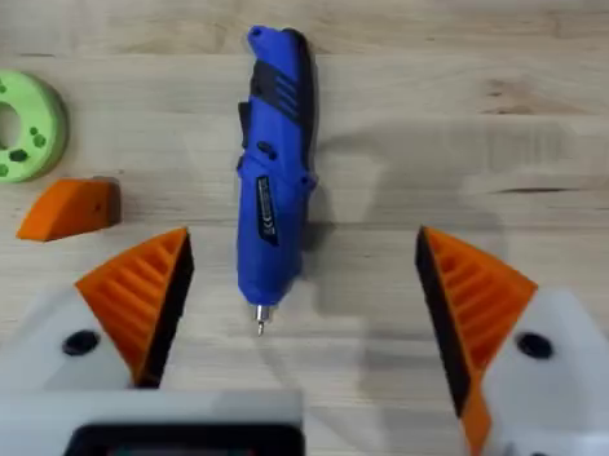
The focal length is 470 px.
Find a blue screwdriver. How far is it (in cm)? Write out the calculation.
Pixel: (277, 159)
Edge pixels: (274, 307), (279, 29)
Apparent size = sqrt((279 - 274)**2 + (307 - 29)**2) = 278 px
Real size ~ 20.0 cm
Distance = focal length * real size / apparent size = 470 * 20.0 / 278 = 33.8 cm
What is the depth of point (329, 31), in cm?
36.6
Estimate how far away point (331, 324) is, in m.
0.383
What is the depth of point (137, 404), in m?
0.105
